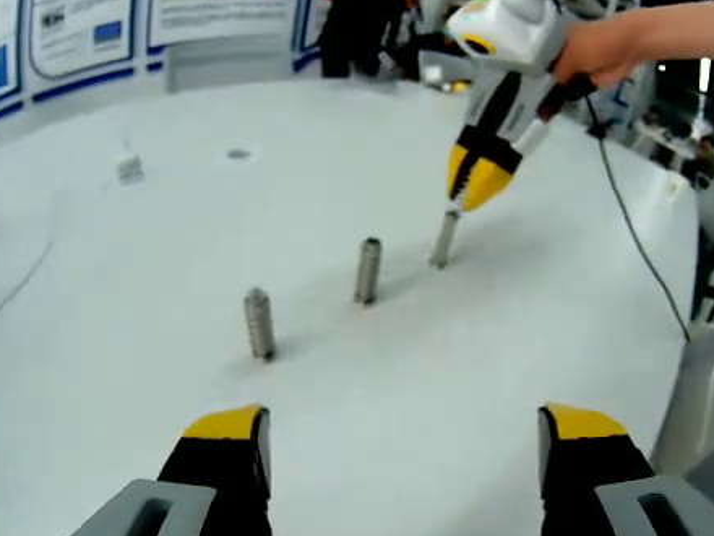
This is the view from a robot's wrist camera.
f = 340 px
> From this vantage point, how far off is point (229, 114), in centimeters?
64 centimetres
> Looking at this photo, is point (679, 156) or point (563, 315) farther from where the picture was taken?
point (679, 156)
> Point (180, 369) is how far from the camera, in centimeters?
21 centimetres
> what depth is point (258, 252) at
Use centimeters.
31 centimetres
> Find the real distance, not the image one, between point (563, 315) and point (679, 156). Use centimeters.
602 centimetres
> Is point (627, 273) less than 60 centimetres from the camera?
yes
